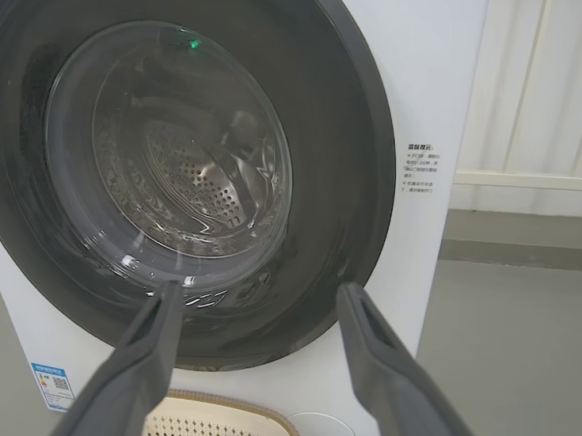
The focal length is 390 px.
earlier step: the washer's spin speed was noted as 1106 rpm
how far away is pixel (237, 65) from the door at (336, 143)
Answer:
~11.9 cm
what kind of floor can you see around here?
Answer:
a plain grey floor
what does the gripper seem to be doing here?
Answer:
approaching a front-load washing machine
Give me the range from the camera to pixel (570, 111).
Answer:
Estimated at 113.2 cm.
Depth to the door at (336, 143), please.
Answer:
I'd estimate 34.1 cm.
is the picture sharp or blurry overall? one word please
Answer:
blurry
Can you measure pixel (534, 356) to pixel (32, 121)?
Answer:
My estimate is 95.7 cm.
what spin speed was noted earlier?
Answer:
the spin speed noted earlier was 1106 rpm.
